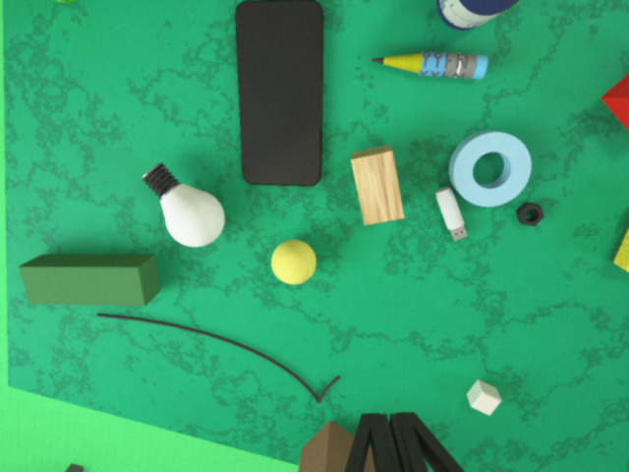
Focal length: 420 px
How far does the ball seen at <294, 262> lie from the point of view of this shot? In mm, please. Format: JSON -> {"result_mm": 382}
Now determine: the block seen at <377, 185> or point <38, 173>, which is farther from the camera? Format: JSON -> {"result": "point <38, 173>"}
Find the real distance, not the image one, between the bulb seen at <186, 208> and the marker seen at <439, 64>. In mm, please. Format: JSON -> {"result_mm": 245}
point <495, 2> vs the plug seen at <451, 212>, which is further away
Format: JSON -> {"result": "plug seen at <451, 212>"}
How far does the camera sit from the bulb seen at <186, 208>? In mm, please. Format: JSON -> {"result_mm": 368}
